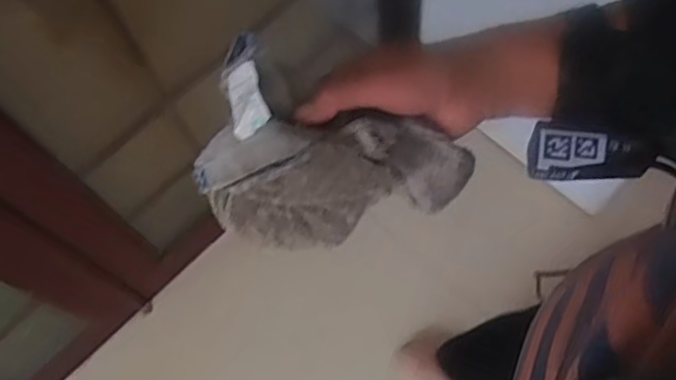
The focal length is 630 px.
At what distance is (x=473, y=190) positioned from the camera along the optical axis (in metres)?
1.232

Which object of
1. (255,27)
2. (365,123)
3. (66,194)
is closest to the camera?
(365,123)

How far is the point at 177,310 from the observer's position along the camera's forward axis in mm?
1392

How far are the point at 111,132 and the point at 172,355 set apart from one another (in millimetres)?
559

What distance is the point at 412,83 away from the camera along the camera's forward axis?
1.298 feet

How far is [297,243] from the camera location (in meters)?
0.408

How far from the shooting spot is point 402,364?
49.33 inches

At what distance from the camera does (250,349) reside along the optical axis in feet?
4.621

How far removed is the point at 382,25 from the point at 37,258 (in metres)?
0.930

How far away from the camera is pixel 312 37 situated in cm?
160.6

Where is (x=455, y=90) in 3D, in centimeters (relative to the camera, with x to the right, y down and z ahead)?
(7.4, -6.3, 40.2)

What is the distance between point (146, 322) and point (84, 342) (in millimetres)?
133

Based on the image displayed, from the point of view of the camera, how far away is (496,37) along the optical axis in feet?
1.321

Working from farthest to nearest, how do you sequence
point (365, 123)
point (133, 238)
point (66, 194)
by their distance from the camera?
point (133, 238) → point (66, 194) → point (365, 123)

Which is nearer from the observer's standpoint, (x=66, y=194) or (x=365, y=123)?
(x=365, y=123)

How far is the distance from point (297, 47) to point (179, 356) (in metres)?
0.809

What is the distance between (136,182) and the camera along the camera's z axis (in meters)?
1.266

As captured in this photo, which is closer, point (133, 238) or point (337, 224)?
point (337, 224)

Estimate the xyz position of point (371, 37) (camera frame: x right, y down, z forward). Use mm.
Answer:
(83, -378, 1575)

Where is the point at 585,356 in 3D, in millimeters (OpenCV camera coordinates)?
(103, 69, 265)

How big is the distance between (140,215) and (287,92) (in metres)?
0.994

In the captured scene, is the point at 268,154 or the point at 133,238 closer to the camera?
the point at 268,154

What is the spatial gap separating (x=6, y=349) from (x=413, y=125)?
44.46 inches
